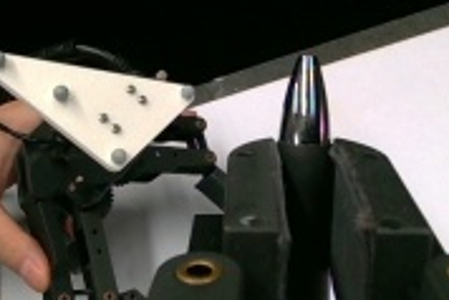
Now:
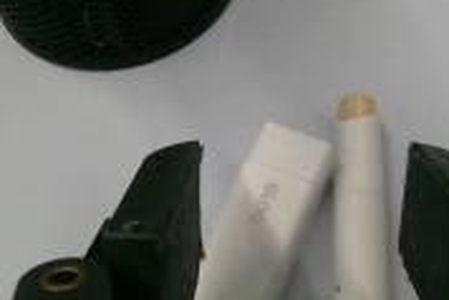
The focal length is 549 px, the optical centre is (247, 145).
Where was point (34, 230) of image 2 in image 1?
out of view
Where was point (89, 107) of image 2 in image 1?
out of view
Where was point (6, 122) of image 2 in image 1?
out of view
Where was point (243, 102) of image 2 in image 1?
out of view
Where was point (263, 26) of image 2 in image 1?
out of view
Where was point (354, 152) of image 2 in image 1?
out of view
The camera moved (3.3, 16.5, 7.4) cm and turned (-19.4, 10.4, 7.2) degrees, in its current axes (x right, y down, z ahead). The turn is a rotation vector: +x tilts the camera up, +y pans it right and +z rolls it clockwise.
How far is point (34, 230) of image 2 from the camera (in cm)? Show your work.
In image 1: out of view, so can't triangulate
Estimated depth ≈ 14.7 cm
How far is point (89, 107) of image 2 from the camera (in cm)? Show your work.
In image 1: out of view, so can't triangulate
Estimated depth ≈ 16.2 cm
